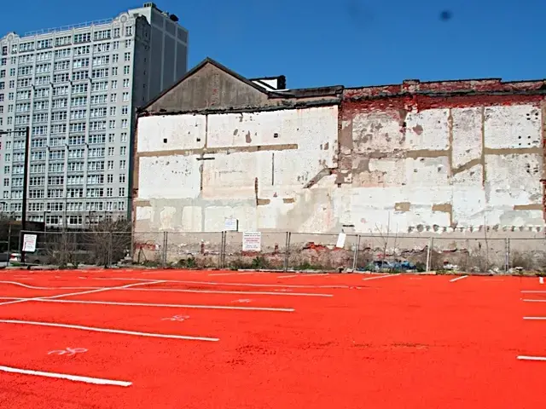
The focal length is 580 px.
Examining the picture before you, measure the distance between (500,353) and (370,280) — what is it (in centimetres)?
1200

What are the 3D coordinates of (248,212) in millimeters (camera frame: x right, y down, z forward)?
(-1317, 439, 31500)

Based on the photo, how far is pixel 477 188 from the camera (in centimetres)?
2795

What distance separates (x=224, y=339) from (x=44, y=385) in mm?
2803

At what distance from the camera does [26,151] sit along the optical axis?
34188 mm

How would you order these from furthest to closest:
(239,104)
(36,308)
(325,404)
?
(239,104), (36,308), (325,404)

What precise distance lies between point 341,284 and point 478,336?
933 cm

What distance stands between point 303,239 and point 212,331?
21.5 metres

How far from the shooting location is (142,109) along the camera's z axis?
3475cm

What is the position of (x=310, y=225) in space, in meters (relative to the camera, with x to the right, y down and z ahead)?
(1.98, 1.09, 30.31)

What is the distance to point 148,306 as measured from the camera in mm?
12320

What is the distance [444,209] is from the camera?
28.3 m

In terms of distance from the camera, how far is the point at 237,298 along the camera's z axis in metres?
13.6

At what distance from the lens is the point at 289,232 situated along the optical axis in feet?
96.1

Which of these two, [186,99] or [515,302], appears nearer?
[515,302]

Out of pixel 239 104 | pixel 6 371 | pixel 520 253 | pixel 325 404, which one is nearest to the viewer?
pixel 325 404

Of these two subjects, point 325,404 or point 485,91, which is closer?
point 325,404

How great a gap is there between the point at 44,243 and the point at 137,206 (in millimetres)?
5515

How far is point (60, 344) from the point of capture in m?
8.41

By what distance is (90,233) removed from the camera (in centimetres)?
3203

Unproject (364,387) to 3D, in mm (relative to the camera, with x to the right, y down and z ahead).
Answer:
(941, 1878, 5969)

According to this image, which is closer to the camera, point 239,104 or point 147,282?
point 147,282

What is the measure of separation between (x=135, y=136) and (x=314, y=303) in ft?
83.4
